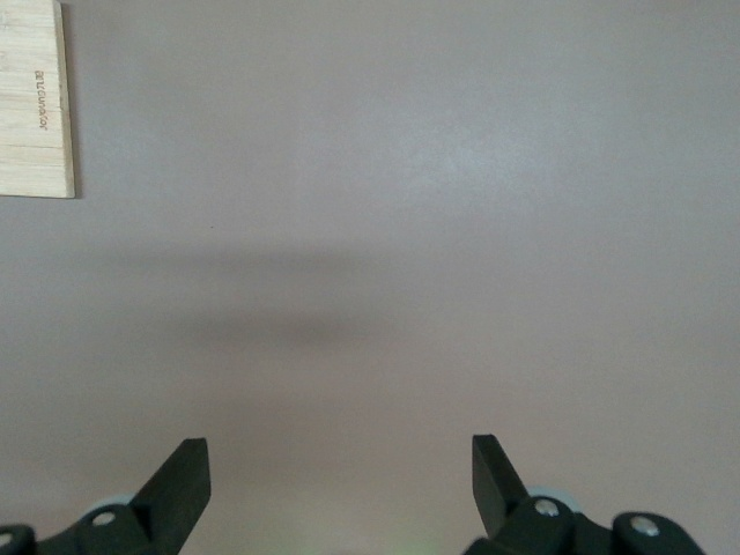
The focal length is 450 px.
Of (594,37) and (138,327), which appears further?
(138,327)

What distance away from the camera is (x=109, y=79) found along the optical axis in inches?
22.28

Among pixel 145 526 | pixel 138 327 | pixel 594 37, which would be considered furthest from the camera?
pixel 138 327

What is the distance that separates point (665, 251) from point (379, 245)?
374 mm

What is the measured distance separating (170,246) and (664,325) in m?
0.675

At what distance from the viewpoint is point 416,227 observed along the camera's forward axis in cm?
58.7

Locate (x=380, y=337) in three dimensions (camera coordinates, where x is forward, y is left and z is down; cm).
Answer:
(61.6, -1.1, 7.9)

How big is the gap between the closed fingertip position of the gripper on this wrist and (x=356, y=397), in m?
0.482

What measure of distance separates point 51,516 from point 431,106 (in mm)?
826

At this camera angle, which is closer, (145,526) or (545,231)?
(145,526)

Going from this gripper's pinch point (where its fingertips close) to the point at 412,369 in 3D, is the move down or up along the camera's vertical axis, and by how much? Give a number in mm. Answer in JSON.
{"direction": "down", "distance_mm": 66}

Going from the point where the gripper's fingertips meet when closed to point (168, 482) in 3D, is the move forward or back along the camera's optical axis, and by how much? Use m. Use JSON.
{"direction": "back", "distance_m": 0.041}

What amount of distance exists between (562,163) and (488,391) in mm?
319

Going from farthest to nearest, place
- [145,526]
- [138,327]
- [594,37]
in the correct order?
[138,327], [594,37], [145,526]

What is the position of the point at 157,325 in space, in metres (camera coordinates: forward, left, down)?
(0.625, 0.302, 0.065)

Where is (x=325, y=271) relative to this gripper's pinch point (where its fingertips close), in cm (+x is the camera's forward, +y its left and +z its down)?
(43.8, 5.3, -7.1)

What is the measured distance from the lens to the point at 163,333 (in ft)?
2.057

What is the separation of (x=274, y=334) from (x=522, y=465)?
1.318 feet

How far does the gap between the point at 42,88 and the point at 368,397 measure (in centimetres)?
58.0

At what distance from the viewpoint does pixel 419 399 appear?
631mm

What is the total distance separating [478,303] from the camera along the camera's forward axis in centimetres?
60.2

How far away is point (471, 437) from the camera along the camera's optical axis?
0.638m

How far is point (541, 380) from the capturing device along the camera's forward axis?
2.031 feet

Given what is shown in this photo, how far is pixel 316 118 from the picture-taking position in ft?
1.857

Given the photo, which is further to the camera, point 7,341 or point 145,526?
point 7,341

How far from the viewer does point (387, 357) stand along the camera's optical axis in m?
0.621

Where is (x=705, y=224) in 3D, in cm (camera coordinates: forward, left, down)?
(57.2, -43.0, -7.0)
